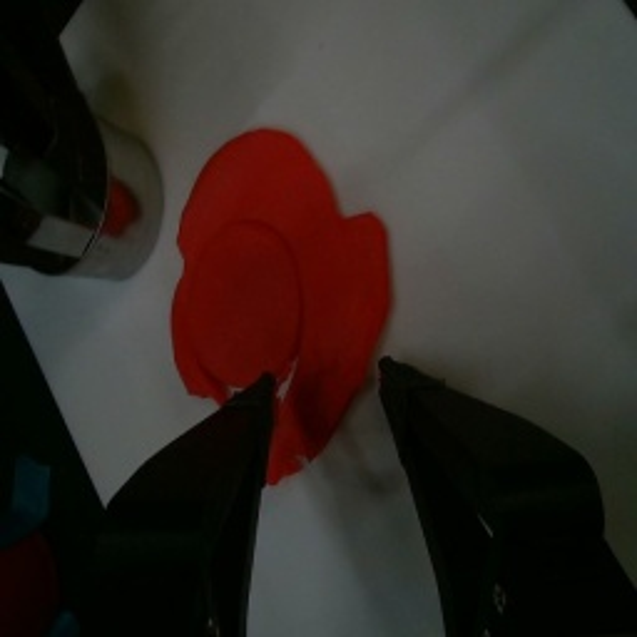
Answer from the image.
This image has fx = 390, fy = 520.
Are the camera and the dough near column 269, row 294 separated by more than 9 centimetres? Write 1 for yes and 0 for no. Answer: 1
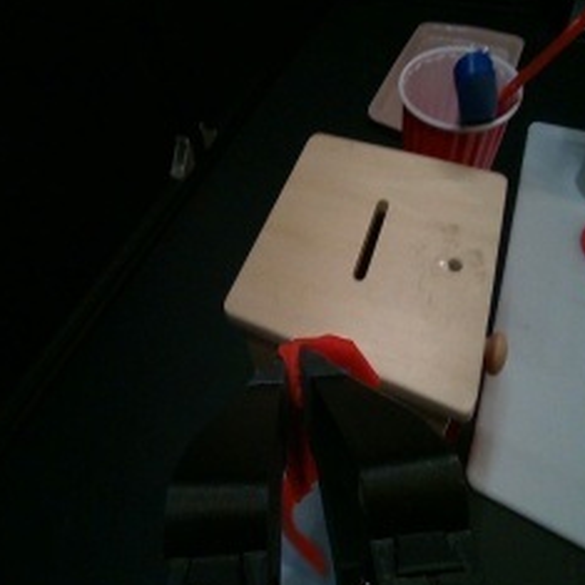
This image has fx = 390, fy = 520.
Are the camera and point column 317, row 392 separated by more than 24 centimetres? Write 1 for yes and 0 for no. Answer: 0
